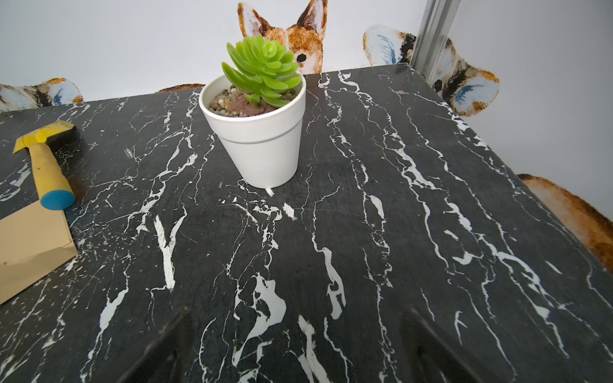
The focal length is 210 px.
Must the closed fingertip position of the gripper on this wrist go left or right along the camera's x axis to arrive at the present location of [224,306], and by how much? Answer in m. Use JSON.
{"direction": "left", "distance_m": 0.056}

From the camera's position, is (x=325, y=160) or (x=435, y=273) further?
(x=325, y=160)

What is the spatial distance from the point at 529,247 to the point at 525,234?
0.012 m

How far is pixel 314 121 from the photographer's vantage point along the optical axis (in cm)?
29.8

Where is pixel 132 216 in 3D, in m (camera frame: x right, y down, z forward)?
(-0.169, 0.021, 0.220)

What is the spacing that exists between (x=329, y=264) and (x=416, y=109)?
0.246 m

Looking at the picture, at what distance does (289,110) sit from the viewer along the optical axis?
165 millimetres

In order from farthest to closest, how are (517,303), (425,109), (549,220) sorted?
1. (425,109)
2. (549,220)
3. (517,303)

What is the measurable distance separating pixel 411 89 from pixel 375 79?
5.9cm

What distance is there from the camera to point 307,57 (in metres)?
0.398

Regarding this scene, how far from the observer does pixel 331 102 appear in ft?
1.062

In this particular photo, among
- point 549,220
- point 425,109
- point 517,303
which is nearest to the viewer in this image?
point 517,303

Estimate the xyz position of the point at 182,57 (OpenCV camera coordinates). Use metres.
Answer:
(-0.203, -0.225, 0.380)

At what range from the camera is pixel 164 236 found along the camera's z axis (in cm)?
20.3

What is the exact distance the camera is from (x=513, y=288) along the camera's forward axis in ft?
0.522

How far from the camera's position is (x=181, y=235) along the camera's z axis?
0.203 metres

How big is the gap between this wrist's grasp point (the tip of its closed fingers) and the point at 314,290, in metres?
0.075

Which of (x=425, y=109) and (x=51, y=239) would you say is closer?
(x=51, y=239)

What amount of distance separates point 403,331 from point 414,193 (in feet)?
0.509

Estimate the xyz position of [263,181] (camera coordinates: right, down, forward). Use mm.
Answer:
(-34, -12, 221)

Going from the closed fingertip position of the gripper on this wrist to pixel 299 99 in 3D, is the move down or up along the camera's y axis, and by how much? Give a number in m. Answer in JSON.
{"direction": "up", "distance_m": 0.120}

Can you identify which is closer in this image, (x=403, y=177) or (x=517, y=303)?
(x=517, y=303)

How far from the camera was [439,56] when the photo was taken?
385 mm

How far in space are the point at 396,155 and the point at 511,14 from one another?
0.229 m

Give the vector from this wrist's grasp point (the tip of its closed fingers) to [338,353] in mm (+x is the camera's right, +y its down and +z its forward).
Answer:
(27, 48, 47)

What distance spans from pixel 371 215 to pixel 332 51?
0.325m

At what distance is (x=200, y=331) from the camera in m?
0.155
